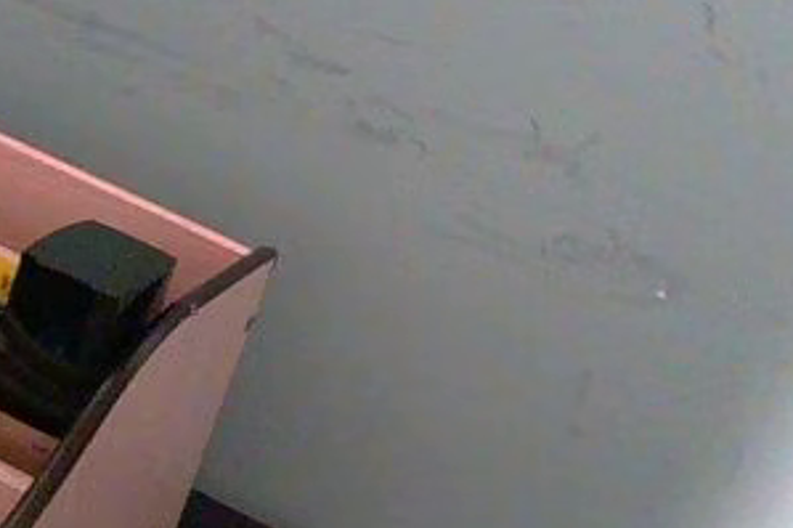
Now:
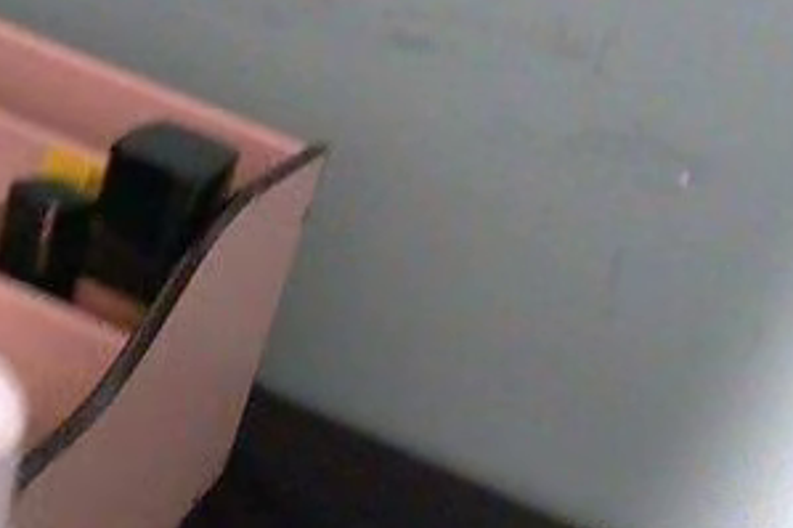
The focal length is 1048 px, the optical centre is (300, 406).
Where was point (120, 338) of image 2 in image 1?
[23, 479]
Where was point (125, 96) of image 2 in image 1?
[53, 187]
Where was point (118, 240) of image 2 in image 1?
[28, 356]
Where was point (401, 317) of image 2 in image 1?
[353, 424]
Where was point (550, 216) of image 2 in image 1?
[517, 325]
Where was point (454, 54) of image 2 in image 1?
[420, 149]
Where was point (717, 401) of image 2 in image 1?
out of view
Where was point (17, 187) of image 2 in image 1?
out of view
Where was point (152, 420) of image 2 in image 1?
out of view
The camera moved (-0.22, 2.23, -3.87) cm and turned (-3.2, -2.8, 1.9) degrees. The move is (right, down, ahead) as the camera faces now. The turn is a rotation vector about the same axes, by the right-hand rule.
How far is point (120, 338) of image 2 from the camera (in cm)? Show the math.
Match in image 1: (23, 479)
Lens distortion: small
Without the rotation = (23, 479) rotated by (3.2, 2.8, -1.9) degrees = (79, 428)
Shift in y = 428 - 338 = 90 px
Pixels from centre = 428 - 406 = 22 px
Depth = (focal length · move down - pixels from centre · move ahead) / shift = (1048 · 2.23 - 22 · (-3.87)) / 90 = (2337.04 - (-85.14)) / 90 = 2422.18 / 90 = 26.9 cm
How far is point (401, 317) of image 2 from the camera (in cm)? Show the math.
Match in image 1: (353, 424)
Lens distortion: small
Without the rotation = (353, 424) rotated by (3.2, 2.8, -1.9) degrees = (404, 363)
Shift in y = 363 - 317 = 46 px
Pixels from centre = 363 - 406 = -43 px
Depth = (focal length · move down - pixels from centre · move ahead) / shift = (1048 · 2.23 - (-43) · (-3.87)) / 46 = (2337.04 - 166.41) / 46 = 2170.63 / 46 = 47.2 cm
